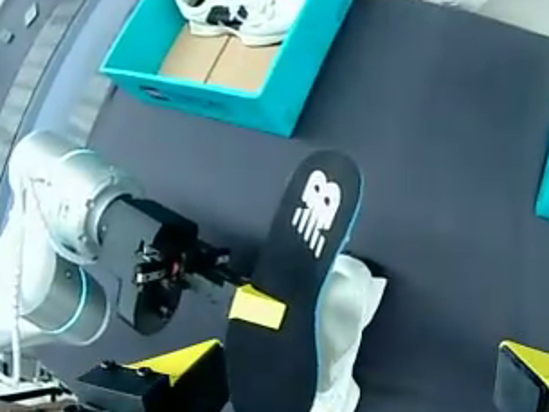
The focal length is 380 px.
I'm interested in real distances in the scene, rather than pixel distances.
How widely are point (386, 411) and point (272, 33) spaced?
64.3cm

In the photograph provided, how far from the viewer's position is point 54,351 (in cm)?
74.1

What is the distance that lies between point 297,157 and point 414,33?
0.974 ft

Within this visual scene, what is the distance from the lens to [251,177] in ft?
2.039

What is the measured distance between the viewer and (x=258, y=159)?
624 millimetres

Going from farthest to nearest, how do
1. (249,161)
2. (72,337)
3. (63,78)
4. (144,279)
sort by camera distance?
(63,78) > (249,161) > (72,337) > (144,279)

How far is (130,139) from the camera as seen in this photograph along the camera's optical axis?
0.747 m

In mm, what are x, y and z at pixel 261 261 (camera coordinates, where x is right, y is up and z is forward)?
(-11, -44, 299)

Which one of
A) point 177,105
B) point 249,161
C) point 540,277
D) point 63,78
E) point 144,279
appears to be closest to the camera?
point 144,279

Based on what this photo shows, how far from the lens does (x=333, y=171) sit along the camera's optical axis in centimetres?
27.8

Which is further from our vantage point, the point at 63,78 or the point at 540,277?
the point at 63,78

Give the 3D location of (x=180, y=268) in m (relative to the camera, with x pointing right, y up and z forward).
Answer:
(-0.078, -0.050, 0.301)

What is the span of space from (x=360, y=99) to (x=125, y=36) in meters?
0.467

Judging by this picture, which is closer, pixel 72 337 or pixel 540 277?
pixel 72 337

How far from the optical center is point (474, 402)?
0.428m

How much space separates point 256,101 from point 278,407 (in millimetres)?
373

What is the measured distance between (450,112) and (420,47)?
13.4 cm

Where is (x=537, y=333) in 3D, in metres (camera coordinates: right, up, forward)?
(0.358, -0.184, 0.414)

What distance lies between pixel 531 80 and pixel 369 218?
354 mm

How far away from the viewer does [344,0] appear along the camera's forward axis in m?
0.595

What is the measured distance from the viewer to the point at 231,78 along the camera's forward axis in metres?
0.677

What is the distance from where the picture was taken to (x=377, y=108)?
56.7 cm

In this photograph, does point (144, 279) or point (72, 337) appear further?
point (72, 337)
